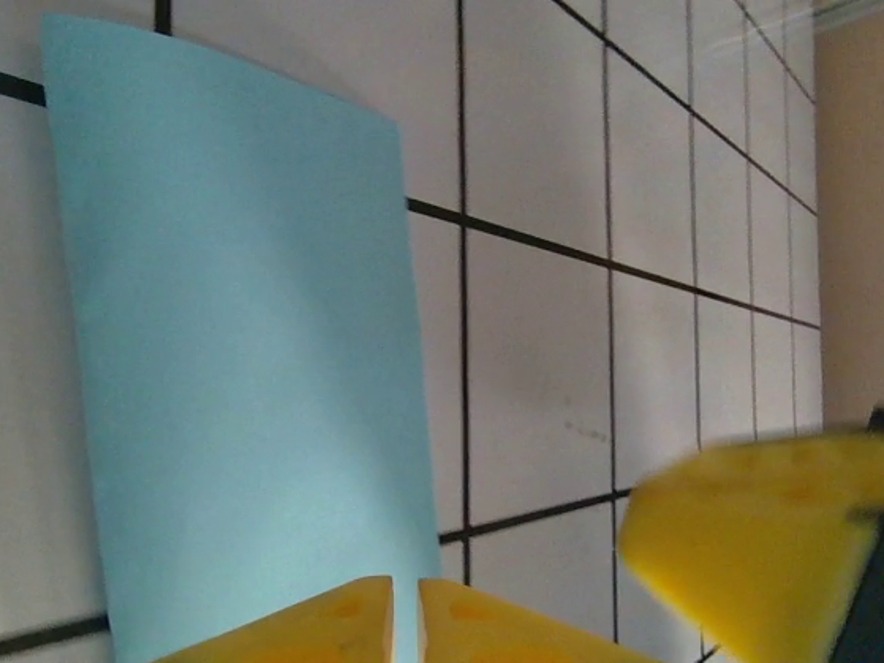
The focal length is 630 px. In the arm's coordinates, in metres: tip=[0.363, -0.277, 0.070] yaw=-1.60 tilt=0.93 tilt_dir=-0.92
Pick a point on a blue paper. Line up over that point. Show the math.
Blue paper: pixel (233, 195)
Where the gripper would land: (200, 551)
Error right in the picture ≈ 0.005 m
Error up in the picture ≈ 0.080 m
Picture right, in the arm's axes = (cos(yaw), sin(yaw)) = (cos(-1.60), sin(-1.60)) = (-0.029, -1.000)
Picture up, in the arm's axes = (-sin(yaw), cos(yaw)) = (1.000, -0.029)
Move = error right × picture right + error up × picture up = 0.005 × (-0.029, -1.000) + 0.080 × (1.000, -0.029) = (0.080, -0.007) m
New position = tip + move = (0.363, -0.277) + (0.080, -0.007) = (0.443, -0.284) m
Distance to move = √(0.080² + (-0.007)²) = 0.080 m
Lined up before the move (within 0.02 m)? 0.080 ≥ 0.02, so no
